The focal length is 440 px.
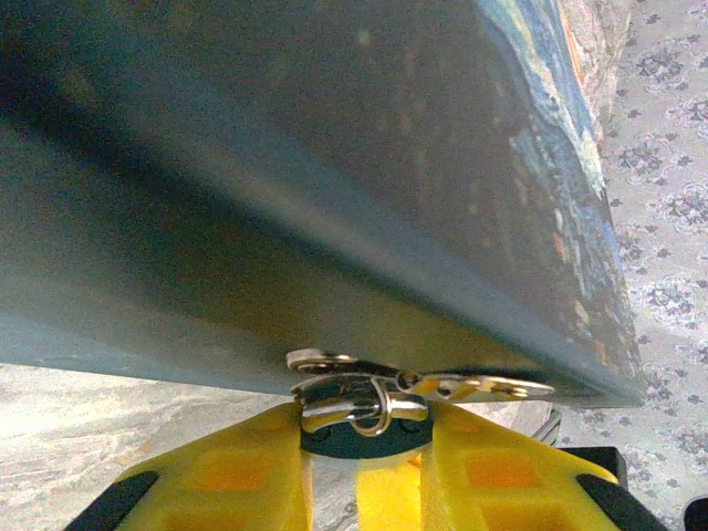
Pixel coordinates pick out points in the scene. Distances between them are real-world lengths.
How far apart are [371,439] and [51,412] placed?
0.094 meters

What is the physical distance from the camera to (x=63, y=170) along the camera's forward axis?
0.102 ft

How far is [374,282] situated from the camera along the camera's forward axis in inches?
1.75

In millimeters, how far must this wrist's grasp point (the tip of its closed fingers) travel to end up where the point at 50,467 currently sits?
95

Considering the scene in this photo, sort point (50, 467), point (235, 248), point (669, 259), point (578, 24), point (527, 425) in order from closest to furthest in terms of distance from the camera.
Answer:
1. point (235, 248)
2. point (50, 467)
3. point (578, 24)
4. point (527, 425)
5. point (669, 259)

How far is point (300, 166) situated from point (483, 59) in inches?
1.81

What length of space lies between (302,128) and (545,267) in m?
0.047

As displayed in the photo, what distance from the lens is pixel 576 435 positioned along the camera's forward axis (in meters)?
0.624

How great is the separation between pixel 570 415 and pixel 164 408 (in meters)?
0.635

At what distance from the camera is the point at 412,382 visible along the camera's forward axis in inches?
3.20

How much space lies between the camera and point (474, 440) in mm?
73

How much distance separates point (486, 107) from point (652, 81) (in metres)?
0.637

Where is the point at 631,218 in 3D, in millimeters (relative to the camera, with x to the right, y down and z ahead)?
(360, -63, 570)

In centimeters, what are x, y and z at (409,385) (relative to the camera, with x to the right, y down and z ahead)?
(0.9, 2.2, 8.1)

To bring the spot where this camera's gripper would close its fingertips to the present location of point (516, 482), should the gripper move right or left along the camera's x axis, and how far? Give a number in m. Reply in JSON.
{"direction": "right", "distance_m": 0.022}

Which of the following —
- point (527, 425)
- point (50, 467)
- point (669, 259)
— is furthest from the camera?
point (669, 259)

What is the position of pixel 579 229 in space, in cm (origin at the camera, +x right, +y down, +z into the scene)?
(4.4, -0.7, 8.6)

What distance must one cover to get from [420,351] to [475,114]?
0.035 metres

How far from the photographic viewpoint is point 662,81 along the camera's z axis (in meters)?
0.541

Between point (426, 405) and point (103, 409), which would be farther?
point (103, 409)

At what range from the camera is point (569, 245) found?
0.259 ft

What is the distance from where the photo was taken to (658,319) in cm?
55.5

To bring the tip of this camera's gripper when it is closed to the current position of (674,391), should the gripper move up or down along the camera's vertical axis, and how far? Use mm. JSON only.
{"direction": "down", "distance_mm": 125}

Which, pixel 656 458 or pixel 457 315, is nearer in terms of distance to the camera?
pixel 457 315

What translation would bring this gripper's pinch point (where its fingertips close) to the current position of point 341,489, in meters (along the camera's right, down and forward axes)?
(-0.011, 0.086, 0.140)

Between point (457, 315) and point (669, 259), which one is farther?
point (669, 259)

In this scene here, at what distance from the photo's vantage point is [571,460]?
66 millimetres
